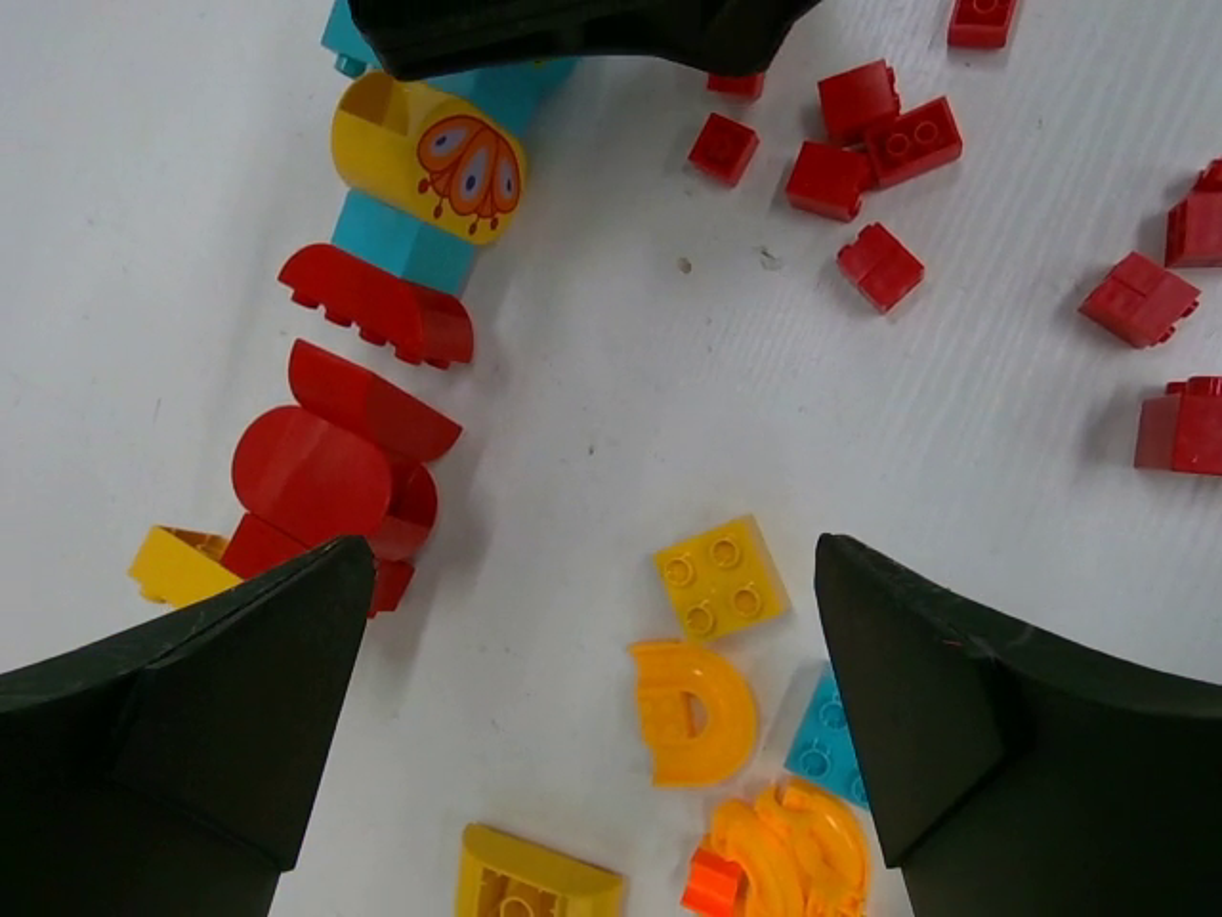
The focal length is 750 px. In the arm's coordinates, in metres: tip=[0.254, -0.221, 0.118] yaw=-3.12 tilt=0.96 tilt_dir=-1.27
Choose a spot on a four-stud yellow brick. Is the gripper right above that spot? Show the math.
Four-stud yellow brick: at (722, 583)
Spot straight below the gripper: (706, 525)
Offset right in the image ≈ 0.006 m
Offset up in the image ≈ -0.018 m
Image right, in the arm's axes = (cos(yaw), sin(yaw)) = (cos(-3.12), sin(-3.12)) = (-1.000, -0.022)
Image up, in the arm's axes = (-sin(yaw), cos(yaw)) = (0.022, -1.000)
Move = offset right · image right + offset up · image up = 0.006 · (-1.000, -0.022) + (-0.018) · (0.022, -1.000) = (-0.006, 0.018) m
New position = tip + move = (0.254, -0.221) + (-0.006, 0.018) = (0.248, -0.203) m
Distance to move = √((-0.006)² + 0.018²) = 0.019 m
Lined up (within 0.02 m)? 0.019 < 0.02, so yes
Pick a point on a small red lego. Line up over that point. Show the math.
Small red lego: at (1138, 300)
Spot straight below the gripper: (706, 525)
Offset right in the image ≈ 0.116 m
Offset up in the image ≈ 0.059 m
Image right, in the arm's axes = (cos(yaw), sin(yaw)) = (cos(-3.12), sin(-3.12)) = (-1.000, -0.022)
Image up, in the arm's axes = (-sin(yaw), cos(yaw)) = (0.022, -1.000)
Move = offset right · image right + offset up · image up = 0.116 · (-1.000, -0.022) + 0.059 · (0.022, -1.000) = (-0.115, -0.062) m
New position = tip + move = (0.254, -0.221) + (-0.115, -0.062) = (0.139, -0.283) m
Distance to move = √((-0.115)² + (-0.062)²) = 0.131 m
Already lined up (within 0.02 m)? 0.131 ≥ 0.02, so no
